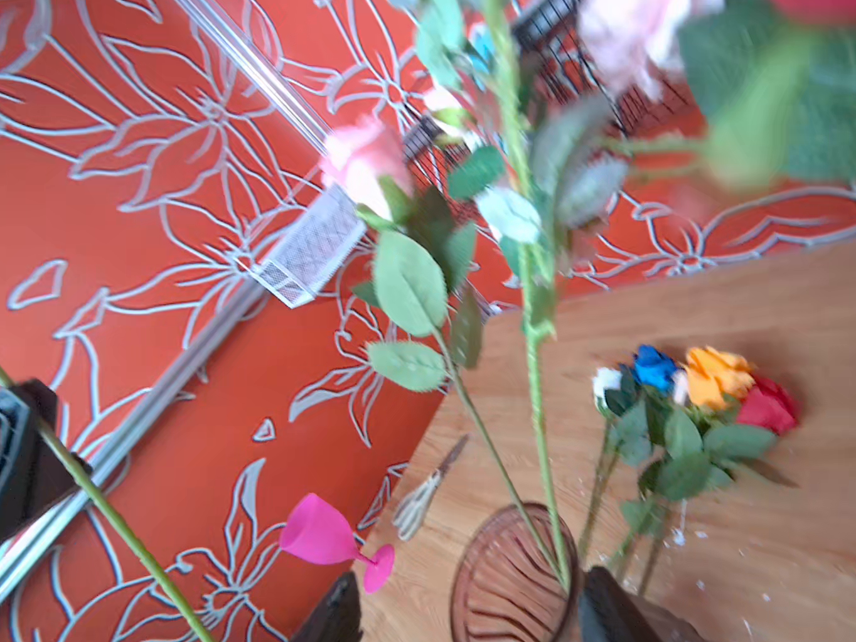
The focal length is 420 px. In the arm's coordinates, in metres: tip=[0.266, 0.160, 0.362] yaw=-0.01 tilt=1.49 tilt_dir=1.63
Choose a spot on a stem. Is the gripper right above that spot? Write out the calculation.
Stem: at (540, 542)
Where the gripper would land: below the image
Error right in the image ≈ -0.065 m
Error up in the image ≈ 0.111 m
Image right, in the arm's axes = (cos(yaw), sin(yaw)) = (cos(-0.01), sin(-0.01)) = (1.000, -0.010)
Image up, in the arm's axes = (-sin(yaw), cos(yaw)) = (0.010, 1.000)
Move = error right · image right + error up · image up = -0.065 · (1.000, -0.010) + 0.111 · (0.010, 1.000) = (-0.064, 0.112) m
Goal = tip + move = (0.266, 0.160) + (-0.064, 0.112) = (0.202, 0.272) m
Length of the move = √((-0.064)² + 0.112²) = 0.129 m
Lined up (within 0.02 m)? 0.129 ≥ 0.02, so no
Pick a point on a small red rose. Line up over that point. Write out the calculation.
Small red rose: at (770, 409)
Where the gripper would land: below the image
Error right in the image ≈ 0.104 m
Error up in the image ≈ 0.246 m
Image right, in the arm's axes = (cos(yaw), sin(yaw)) = (cos(-0.01), sin(-0.01)) = (1.000, -0.010)
Image up, in the arm's axes = (-sin(yaw), cos(yaw)) = (0.010, 1.000)
Move = error right · image right + error up · image up = 0.104 · (1.000, -0.010) + 0.246 · (0.010, 1.000) = (0.106, 0.245) m
Goal = tip + move = (0.266, 0.160) + (0.106, 0.245) = (0.372, 0.405) m
Length of the move = √(0.106² + 0.245²) = 0.267 m
Lined up before moving (within 0.02 m)? 0.267 ≥ 0.02, so no
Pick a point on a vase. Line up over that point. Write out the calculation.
Vase: at (514, 620)
Where the gripper would land: below the image
Error right in the image ≈ -0.107 m
Error up in the image ≈ 0.090 m
Image right, in the arm's axes = (cos(yaw), sin(yaw)) = (cos(-0.01), sin(-0.01)) = (1.000, -0.010)
Image up, in the arm's axes = (-sin(yaw), cos(yaw)) = (0.010, 1.000)
Move = error right · image right + error up · image up = -0.107 · (1.000, -0.010) + 0.090 · (0.010, 1.000) = (-0.106, 0.091) m
Goal = tip + move = (0.266, 0.160) + (-0.106, 0.091) = (0.160, 0.251) m
Length of the move = √((-0.106)² + 0.091²) = 0.140 m
Lined up before moving (within 0.02 m)? 0.140 ≥ 0.02, so no
